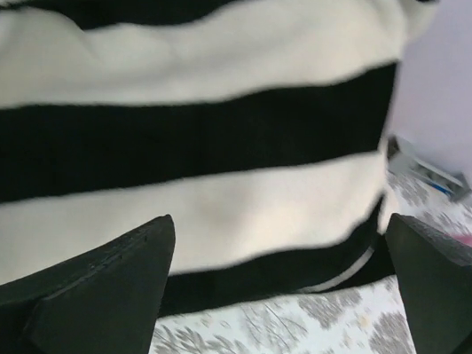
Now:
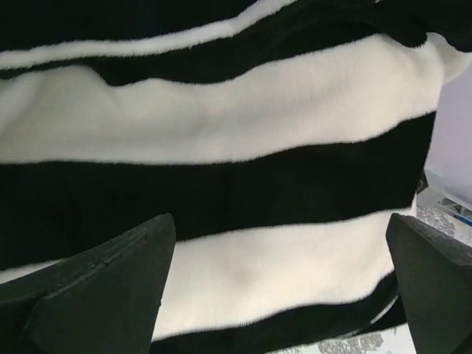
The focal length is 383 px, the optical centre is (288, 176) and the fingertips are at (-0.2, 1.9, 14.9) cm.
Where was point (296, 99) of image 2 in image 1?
[263, 40]
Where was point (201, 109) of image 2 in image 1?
[172, 50]
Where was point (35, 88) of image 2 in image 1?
[7, 29]
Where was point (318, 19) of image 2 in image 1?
out of view
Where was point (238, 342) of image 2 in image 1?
[218, 287]
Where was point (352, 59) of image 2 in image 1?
out of view
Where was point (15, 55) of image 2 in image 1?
out of view
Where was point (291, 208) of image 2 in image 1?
[264, 152]
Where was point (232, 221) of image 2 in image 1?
[206, 163]
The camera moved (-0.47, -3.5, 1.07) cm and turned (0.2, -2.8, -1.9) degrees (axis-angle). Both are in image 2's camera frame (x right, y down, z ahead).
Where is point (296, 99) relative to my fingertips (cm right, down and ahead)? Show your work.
Match in image 1: (263, 40)
Lens distortion: small
Corrected for the turn = (263, 40) rotated by (-0.2, 2.8, 1.9) degrees = (286, 41)
Shift in y = 41 − 99 = -58 px
Pixels from centre = 41 − 176 = -135 px
Depth = (focal length × move down − pixels from centre × move ahead) / shift = (383 × (-3.5) − (-135) × 1.07) / (-58) = (-1340.5 − (-144.45)) / (-58) = -1196.05 / (-58) = 20.6 cm
Right of the camera = (x − centre x) × depth / focal length = (296 − 288) × 20.6 / 383 = 0.4 cm
Down from the camera = (y − centre y) × depth / focal length = (99 − 176) × 20.6 / 383 = -4.1 cm
From the fingertips = (right, down, depth) − fingertips = (0.4, -4.1, 20.6) − (-0.2, 1.9, 14.9) = (0.6, -6.0, 5.7) cm
If I closed now, would that point be between the fingertips? no
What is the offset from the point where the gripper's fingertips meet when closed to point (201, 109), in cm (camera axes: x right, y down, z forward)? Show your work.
Match in image 1: (172, 50)
Lens distortion: small
Corrected for the turn = (172, 50) rotated by (-0.2, 2.8, 1.9) degrees = (196, 50)
Shift in y = 50 − 109 = -59 px
Pixels from centre = 50 − 176 = -126 px
Depth = (focal length × move down − pixels from centre × move ahead) / shift = (383 × (-3.5) − (-126) × 1.07) / (-59) = (-1340.5 − (-134.82)) / (-59) = -1205.68 / (-59) = 20.4 cm
Right of the camera = (x − centre x) × depth / focal length = (201 − 288) × 20.4 / 383 = -4.6 cm
Down from the camera = (y − centre y) × depth / focal length = (109 − 176) × 20.4 / 383 = -3.6 cm
From the fingertips = (right, down, depth) − fingertips = (-4.6, -3.6, 20.4) − (-0.2, 1.9, 14.9) = (-4.4, -5.5, 5.5) cm
If I closed now, would that point be between the fingertips? no
